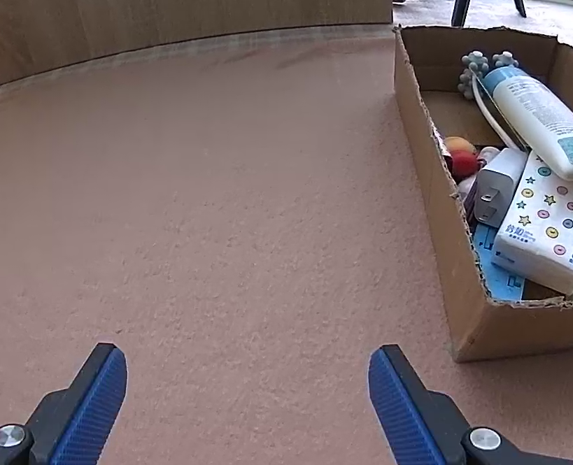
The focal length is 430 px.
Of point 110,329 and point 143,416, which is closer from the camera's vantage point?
point 143,416

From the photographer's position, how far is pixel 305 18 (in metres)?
0.46

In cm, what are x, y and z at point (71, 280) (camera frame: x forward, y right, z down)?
(26.8, -14.6, 3.3)

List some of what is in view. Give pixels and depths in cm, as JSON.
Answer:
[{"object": "overfilled box", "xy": [551, 330], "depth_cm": 17.7}]

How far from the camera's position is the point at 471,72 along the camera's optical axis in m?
0.32

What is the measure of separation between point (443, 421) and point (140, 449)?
17.4cm

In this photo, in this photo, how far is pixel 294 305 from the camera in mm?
244

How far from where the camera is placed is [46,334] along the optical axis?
242 mm

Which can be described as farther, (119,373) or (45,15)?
(45,15)

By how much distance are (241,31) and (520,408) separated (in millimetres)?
471

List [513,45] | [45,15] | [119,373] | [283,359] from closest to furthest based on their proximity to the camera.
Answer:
[119,373] → [283,359] → [513,45] → [45,15]

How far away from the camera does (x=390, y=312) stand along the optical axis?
23.5cm

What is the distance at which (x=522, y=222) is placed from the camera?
206mm

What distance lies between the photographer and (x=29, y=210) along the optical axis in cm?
31.7

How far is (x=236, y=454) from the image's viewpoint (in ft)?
0.63

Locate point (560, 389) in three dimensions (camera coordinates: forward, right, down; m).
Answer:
(0.192, 0.154, 0.085)

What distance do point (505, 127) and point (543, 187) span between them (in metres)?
0.08

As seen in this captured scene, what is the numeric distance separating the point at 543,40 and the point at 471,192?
0.20 m
